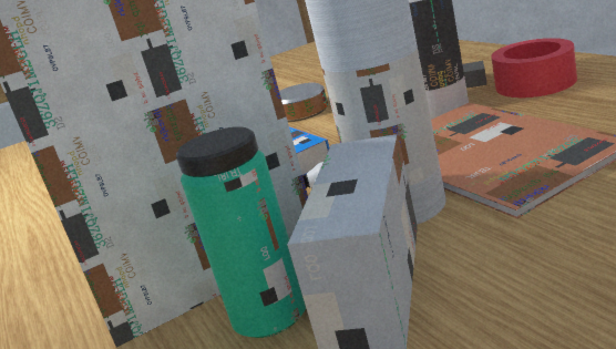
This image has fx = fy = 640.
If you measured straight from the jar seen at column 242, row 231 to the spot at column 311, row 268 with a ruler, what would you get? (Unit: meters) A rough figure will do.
0.06
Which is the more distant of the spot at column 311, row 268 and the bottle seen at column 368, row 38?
bottle seen at column 368, row 38
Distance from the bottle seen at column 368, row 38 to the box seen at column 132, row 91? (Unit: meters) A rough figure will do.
0.19
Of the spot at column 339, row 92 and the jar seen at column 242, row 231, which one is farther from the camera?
spot at column 339, row 92
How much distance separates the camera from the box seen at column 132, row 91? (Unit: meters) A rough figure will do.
0.49
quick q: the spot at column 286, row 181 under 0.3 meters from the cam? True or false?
false
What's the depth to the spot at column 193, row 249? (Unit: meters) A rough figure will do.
0.54
